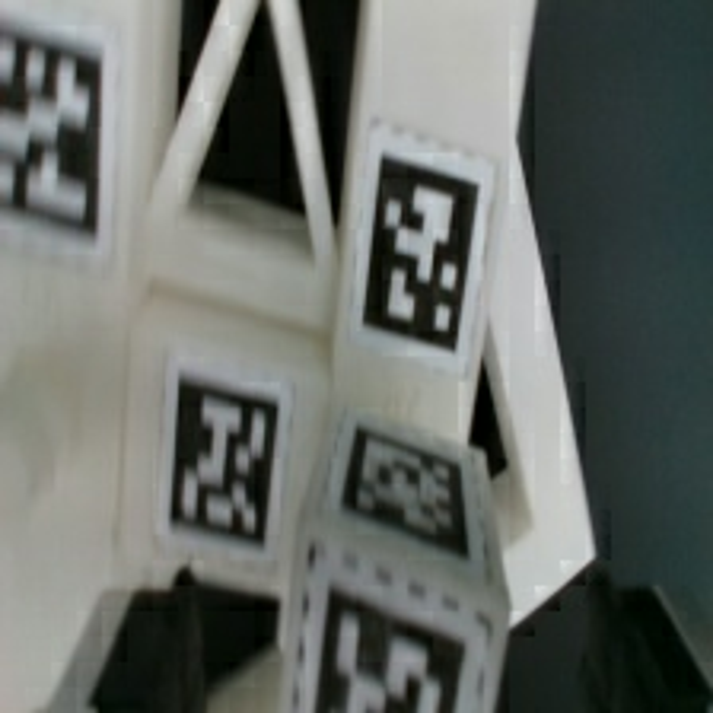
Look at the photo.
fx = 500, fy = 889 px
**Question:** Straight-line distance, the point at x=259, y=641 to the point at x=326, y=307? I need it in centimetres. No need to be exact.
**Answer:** around 14 cm

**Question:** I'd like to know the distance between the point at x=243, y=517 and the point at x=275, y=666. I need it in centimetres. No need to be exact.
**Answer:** around 12 cm

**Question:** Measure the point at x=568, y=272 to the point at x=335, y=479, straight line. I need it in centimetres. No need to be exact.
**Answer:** around 15 cm

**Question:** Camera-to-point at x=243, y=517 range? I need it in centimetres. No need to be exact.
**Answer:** around 11 cm

